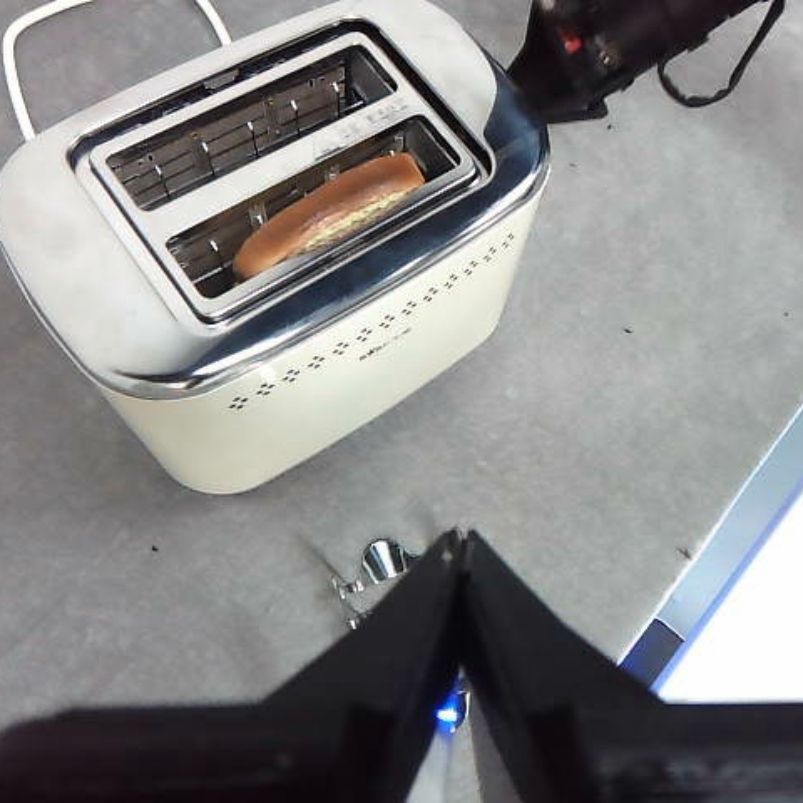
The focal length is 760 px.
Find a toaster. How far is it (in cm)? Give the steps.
Position in the image: (124, 209)
Opposite edges: (69, 355), (521, 97)
Apparent size = √((521 - 69)² + (355 - 97)²) = 520 px
Real size ≈ 24.3 cm
Depth = focal length · real size / apparent size = 760 · 24.3 / 520 = 35.5 cm
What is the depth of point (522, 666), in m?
0.085
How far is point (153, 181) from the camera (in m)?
0.365
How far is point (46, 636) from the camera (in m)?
0.434
